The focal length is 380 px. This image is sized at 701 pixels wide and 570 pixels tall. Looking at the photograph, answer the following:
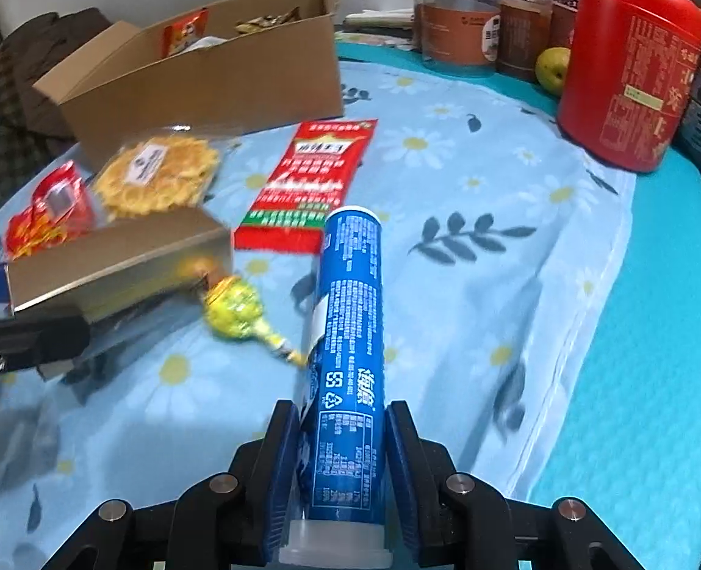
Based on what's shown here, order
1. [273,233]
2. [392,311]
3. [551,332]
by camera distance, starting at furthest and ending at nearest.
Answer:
[273,233] → [392,311] → [551,332]

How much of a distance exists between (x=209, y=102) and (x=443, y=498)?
0.285m

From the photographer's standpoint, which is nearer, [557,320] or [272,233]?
[557,320]

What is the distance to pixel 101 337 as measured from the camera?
12.8 cm

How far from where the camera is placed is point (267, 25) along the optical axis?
0.338 m

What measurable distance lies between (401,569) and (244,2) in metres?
0.533

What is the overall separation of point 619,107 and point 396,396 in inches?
9.57

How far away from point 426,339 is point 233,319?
3.15 inches

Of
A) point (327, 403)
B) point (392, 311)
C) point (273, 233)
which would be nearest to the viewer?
point (327, 403)

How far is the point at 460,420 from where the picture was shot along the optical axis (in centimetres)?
12.4

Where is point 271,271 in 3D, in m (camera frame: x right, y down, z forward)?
(-0.040, -0.007, 0.186)

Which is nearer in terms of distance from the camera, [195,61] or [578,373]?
[578,373]

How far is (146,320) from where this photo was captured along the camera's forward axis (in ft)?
0.474

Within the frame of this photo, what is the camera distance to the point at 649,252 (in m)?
0.167

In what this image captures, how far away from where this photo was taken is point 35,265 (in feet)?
0.355

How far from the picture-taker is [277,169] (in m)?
0.228

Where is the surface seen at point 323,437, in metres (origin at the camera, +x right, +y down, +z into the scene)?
(-0.008, 0.043, 0.100)

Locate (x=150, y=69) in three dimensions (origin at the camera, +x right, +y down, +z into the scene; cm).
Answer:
(-14.1, -15.8, 21.1)

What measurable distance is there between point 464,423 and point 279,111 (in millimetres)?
251

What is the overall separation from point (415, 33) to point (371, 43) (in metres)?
0.064

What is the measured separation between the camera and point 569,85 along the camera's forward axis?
22.7 centimetres

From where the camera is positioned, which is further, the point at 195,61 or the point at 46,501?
the point at 195,61

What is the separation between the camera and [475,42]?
296mm
